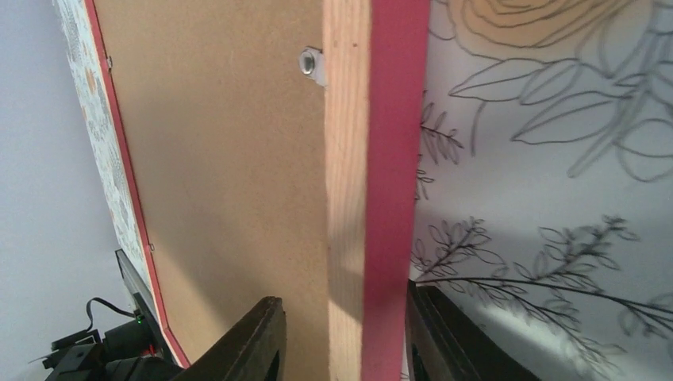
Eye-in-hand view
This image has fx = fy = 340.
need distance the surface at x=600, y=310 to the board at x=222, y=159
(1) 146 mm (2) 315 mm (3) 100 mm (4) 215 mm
(1) 146 mm
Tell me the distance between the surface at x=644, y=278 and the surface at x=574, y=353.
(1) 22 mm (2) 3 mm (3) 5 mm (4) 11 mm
(1) 22 mm
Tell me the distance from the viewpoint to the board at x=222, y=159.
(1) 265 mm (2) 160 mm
(2) 160 mm
